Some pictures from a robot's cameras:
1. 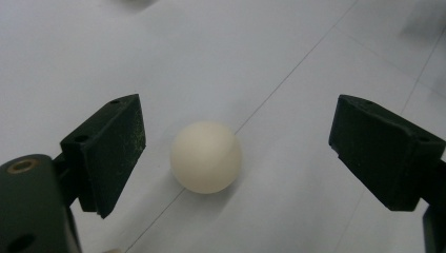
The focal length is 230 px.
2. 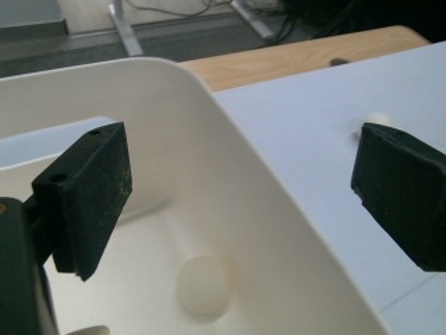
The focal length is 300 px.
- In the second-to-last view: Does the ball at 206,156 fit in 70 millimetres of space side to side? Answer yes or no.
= Yes.
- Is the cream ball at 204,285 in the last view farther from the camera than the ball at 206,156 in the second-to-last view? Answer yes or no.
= Yes.
